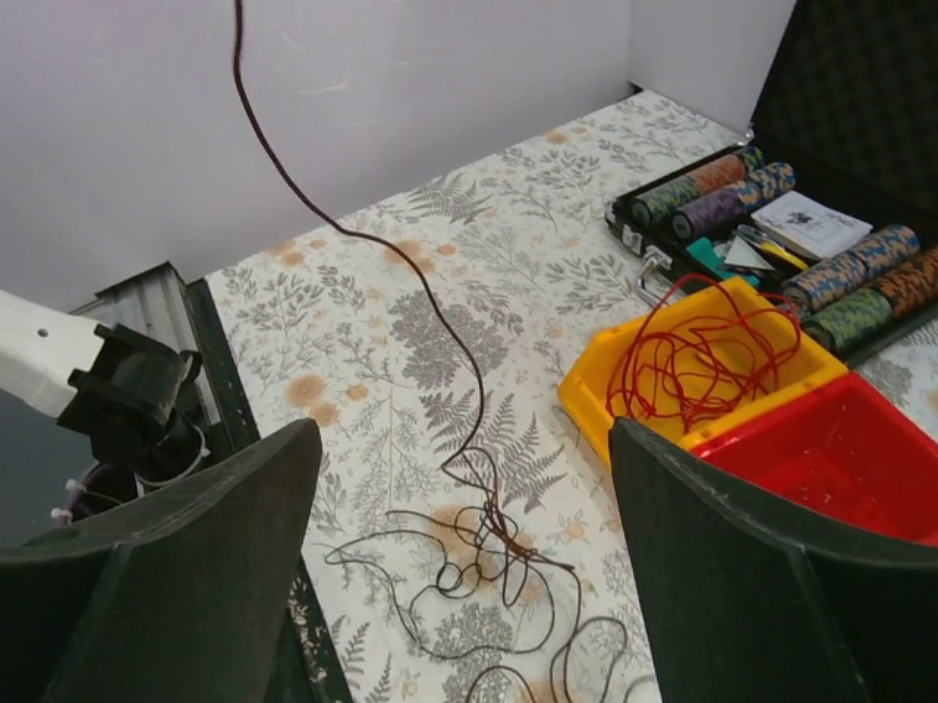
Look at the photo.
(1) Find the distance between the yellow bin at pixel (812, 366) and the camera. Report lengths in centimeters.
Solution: I'd estimate 43.0 cm.
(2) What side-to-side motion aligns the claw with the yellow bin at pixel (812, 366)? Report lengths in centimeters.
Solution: It comes to 25.9 cm right.
